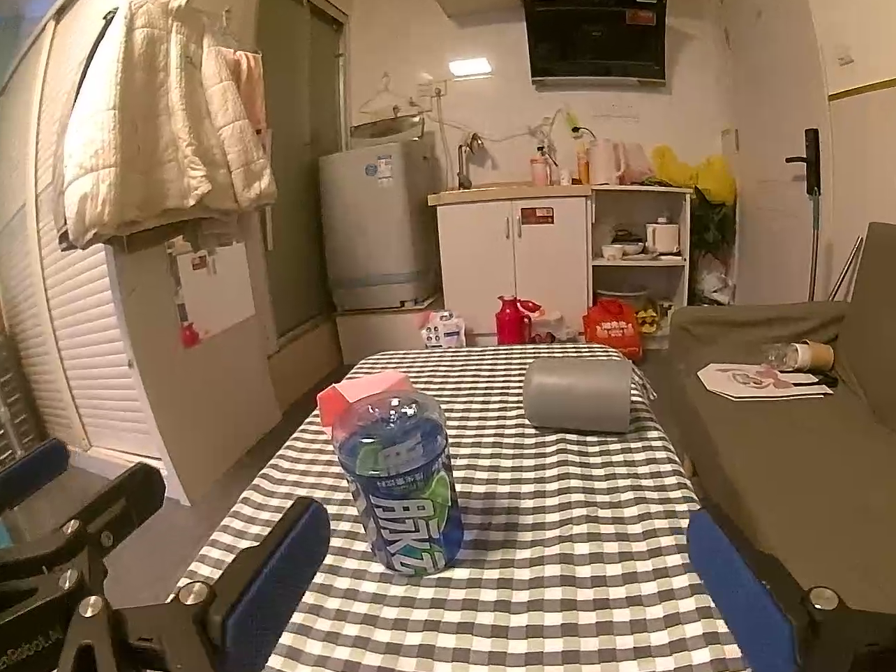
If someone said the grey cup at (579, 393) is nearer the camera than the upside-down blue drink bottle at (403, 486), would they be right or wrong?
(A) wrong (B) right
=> (A) wrong
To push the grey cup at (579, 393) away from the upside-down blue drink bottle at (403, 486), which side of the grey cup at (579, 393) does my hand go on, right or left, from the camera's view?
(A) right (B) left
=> (B) left
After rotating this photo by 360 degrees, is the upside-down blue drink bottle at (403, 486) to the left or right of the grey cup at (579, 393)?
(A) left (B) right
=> (A) left
